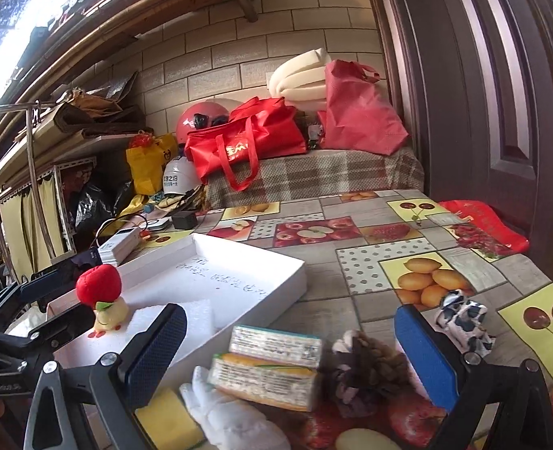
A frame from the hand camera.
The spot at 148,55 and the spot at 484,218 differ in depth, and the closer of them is the spot at 484,218.
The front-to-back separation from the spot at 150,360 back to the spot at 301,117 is 84 cm.
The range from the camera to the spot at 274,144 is 78 cm.
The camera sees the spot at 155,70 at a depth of 103 cm.
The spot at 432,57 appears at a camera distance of 57 cm.
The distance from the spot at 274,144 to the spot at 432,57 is 64 cm.
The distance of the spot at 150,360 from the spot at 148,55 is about 151 cm.
